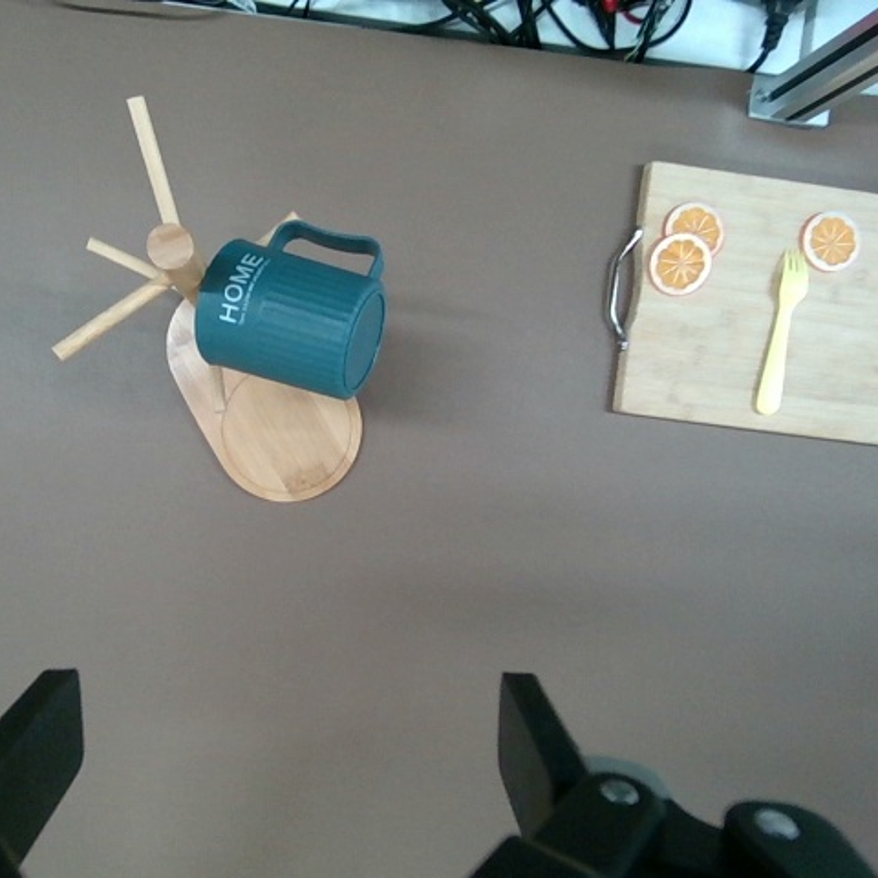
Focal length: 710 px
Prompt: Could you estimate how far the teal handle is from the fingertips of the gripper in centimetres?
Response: 34.6

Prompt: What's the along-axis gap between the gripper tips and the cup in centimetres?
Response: 25.5

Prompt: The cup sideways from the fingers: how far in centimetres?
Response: 1.8 to the left

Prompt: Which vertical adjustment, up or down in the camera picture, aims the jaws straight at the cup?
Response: up

